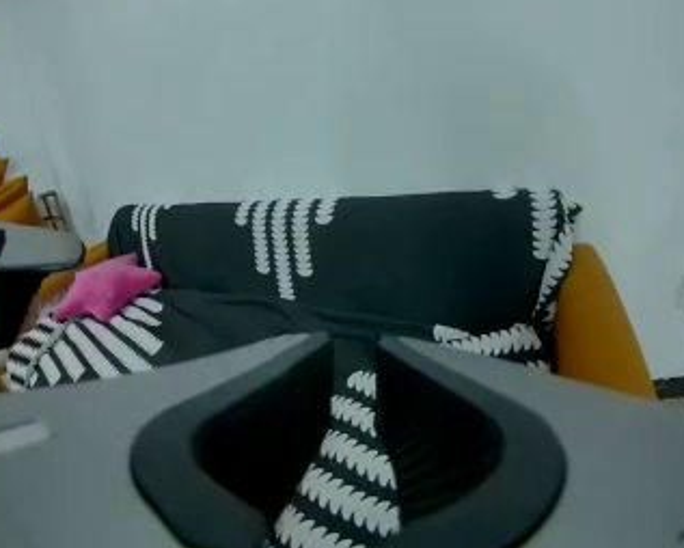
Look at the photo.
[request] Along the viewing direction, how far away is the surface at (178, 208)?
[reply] 100.3 centimeters
